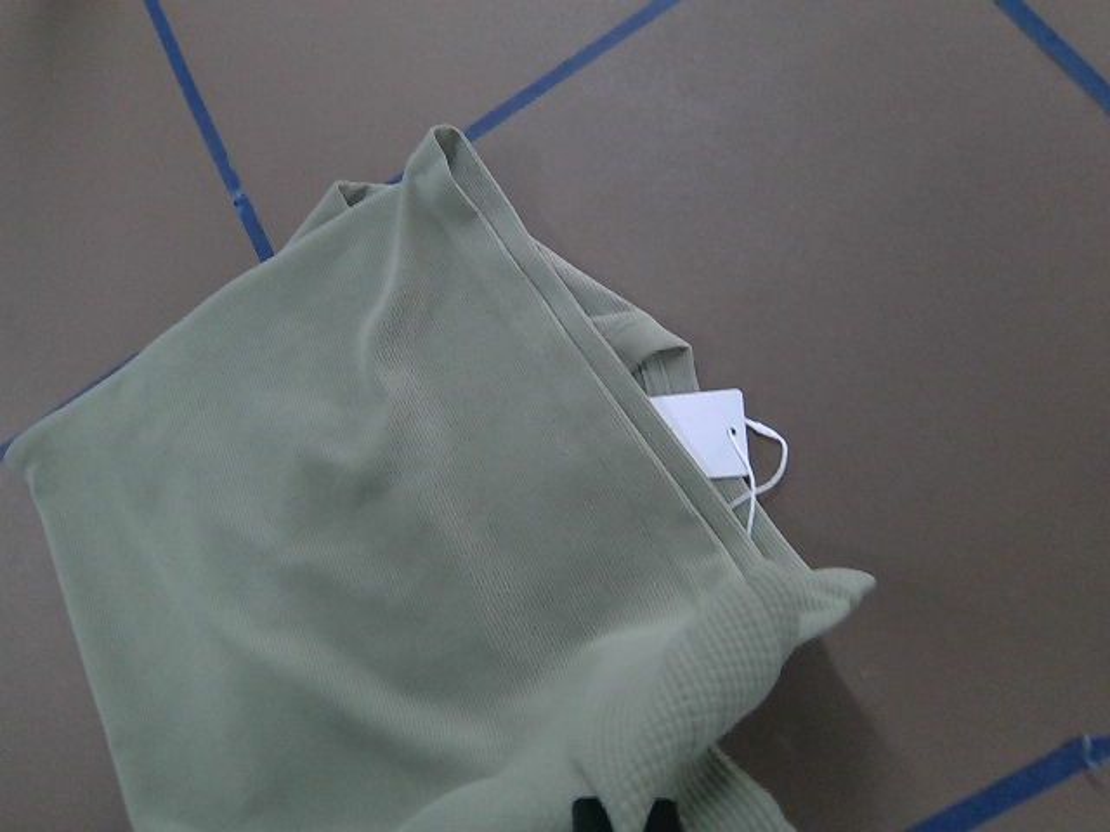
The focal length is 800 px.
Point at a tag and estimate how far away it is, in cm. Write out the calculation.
Pixel: (699, 416)
Edges: (696, 392), (703, 470)
Size in pixels = √((703 − 696)² + (470 − 392)²) = 78 px
Physical size ≈ 3.7 cm
Depth = focal length × physical size / size in pixels = 800 × 3.7 / 78 = 37.9 cm
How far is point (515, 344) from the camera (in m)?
0.41
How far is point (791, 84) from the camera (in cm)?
40.7
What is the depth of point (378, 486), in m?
0.41
